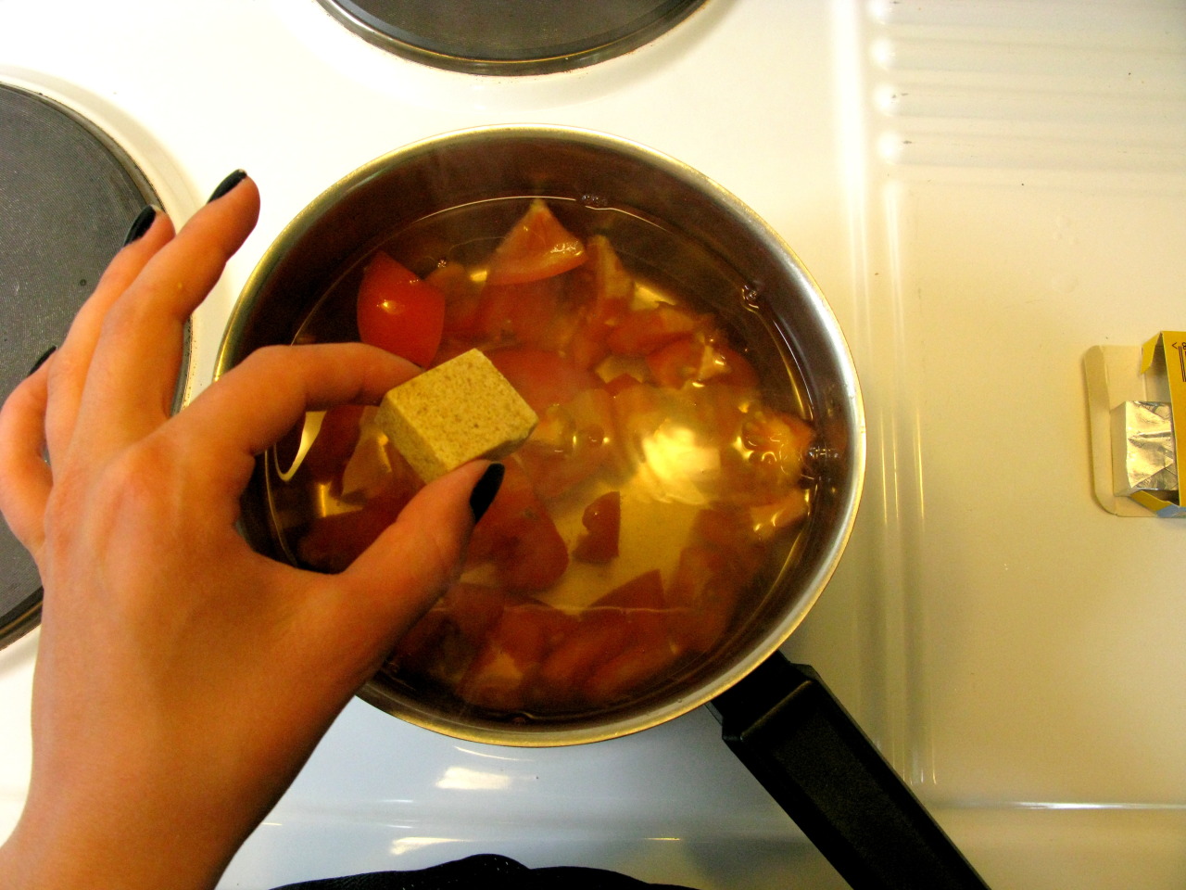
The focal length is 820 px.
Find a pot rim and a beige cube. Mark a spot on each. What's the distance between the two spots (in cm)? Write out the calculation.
Pot rim: at (821, 318), depth ~ 19.9 cm
Beige cube: at (454, 415), depth ~ 19.2 cm
Difference across the image ~ 9.0 cm
Depth difference = 19.9 - 19.2 = 0.7 cm
Total distance = sqrt(difference across the image**2 + depth difference**2) = sqrt(9.0**2 + 0.7**2) = 9.0 cm
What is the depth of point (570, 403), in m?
0.240
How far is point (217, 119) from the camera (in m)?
0.249
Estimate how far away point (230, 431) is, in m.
0.153
